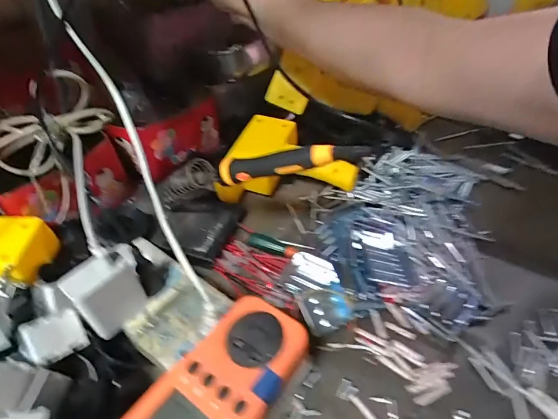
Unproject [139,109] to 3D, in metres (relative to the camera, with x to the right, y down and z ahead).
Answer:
(-0.177, -0.126, 0.446)

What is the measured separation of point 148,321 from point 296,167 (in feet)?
0.590

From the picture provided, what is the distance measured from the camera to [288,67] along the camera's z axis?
50.9cm

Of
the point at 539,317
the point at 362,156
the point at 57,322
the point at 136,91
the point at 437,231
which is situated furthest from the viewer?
the point at 362,156

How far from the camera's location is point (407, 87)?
339 millimetres

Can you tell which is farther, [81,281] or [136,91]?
[136,91]

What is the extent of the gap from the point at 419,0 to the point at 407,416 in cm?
57.7

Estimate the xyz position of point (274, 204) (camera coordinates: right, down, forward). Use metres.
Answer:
(-0.005, -0.006, 0.439)

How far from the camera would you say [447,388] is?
0.276m

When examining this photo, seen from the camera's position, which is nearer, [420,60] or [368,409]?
[368,409]

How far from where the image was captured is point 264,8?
0.362 meters

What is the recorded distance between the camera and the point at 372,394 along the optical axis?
279 mm

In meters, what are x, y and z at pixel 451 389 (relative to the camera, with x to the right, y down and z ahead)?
(0.135, 0.140, 0.276)

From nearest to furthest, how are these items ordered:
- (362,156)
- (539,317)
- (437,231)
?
(539,317) → (437,231) → (362,156)

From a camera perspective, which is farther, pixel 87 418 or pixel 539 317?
pixel 539 317

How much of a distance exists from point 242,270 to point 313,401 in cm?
14.2

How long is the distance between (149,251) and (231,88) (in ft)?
0.907

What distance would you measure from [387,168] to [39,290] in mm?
403

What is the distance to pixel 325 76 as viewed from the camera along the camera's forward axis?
0.482 metres

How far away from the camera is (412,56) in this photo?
332 mm

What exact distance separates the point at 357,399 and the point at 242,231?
21.3 cm

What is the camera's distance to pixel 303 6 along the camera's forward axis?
0.368 metres

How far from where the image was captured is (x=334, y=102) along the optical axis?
0.516 metres
